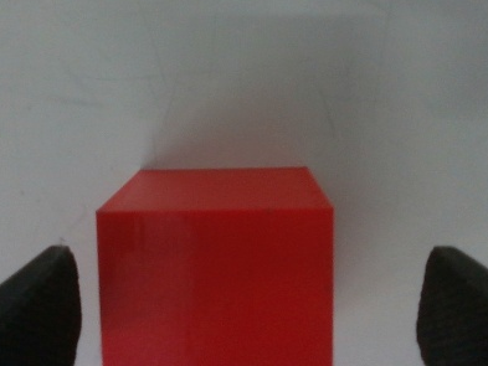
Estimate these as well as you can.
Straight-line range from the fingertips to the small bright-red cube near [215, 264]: 1.0 cm.
